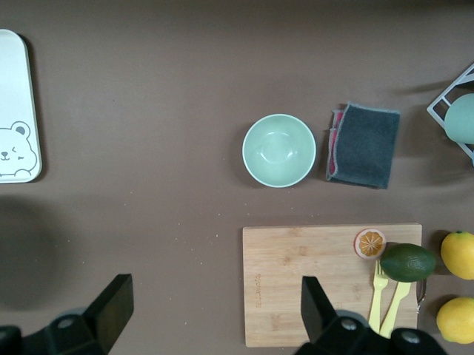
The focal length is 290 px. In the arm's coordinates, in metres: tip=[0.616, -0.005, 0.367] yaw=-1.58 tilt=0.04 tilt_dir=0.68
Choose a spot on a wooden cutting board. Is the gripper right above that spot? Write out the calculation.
Wooden cutting board: pixel (280, 254)
Where the gripper would land: (235, 193)
Offset right in the picture ≈ 0.081 m
Offset up in the picture ≈ -0.114 m
Picture right, in the arm's axes = (cos(yaw), sin(yaw)) = (cos(-1.58), sin(-1.58)) = (-0.009, -1.000)
Picture up, in the arm's axes = (-sin(yaw), cos(yaw)) = (1.000, -0.009)
Move = offset right × picture right + offset up × picture up = 0.081 × (-0.009, -1.000) + (-0.114) × (1.000, -0.009) = (-0.115, -0.080) m
Target = tip + move = (0.616, -0.005) + (-0.115, -0.080) = (0.501, -0.085) m
Length of the move = √((-0.115)² + (-0.080)²) = 0.140 m
Lined up (within 0.02 m)? 0.140 ≥ 0.02, so no
